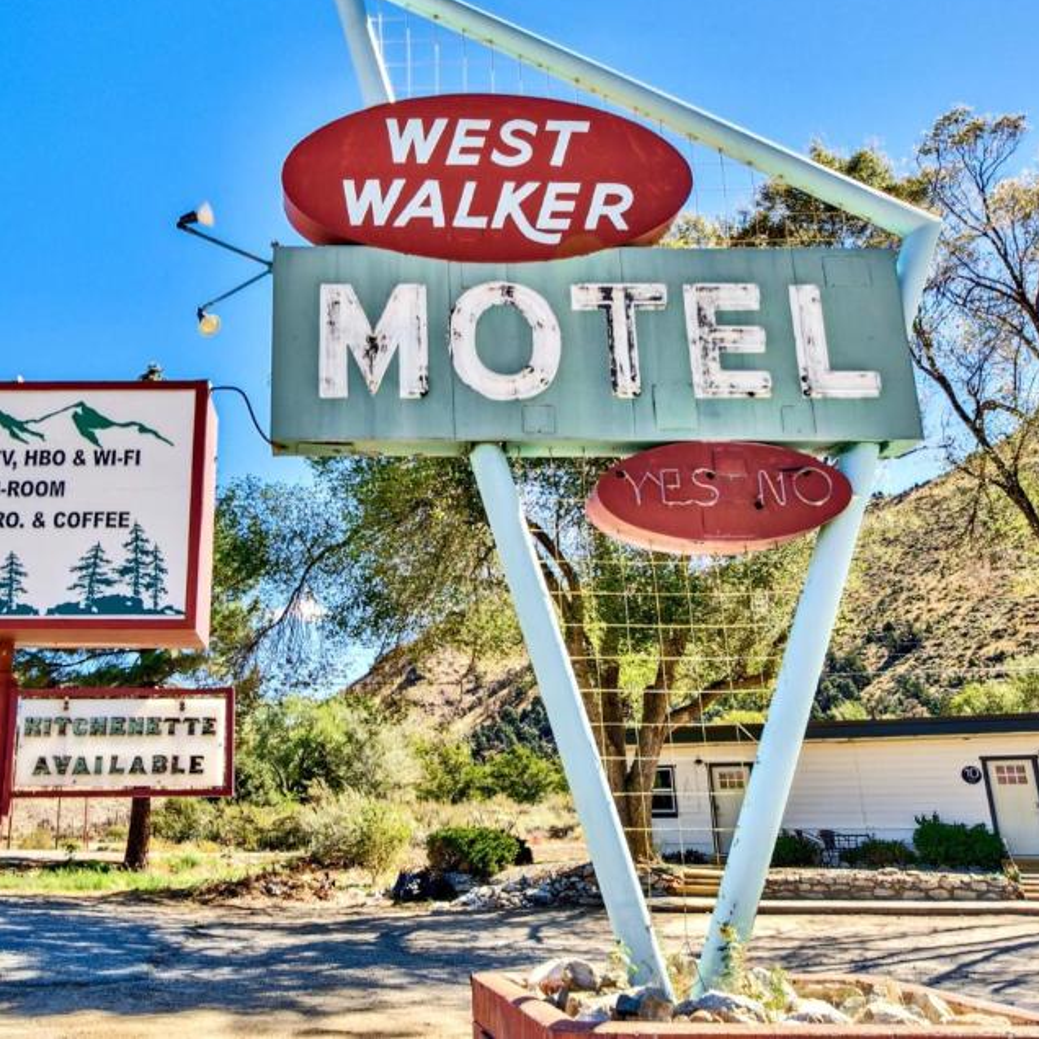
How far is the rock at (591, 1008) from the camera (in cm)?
547.5
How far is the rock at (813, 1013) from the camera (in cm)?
540.2
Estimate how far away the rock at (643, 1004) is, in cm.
552.3
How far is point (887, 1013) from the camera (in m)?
5.41
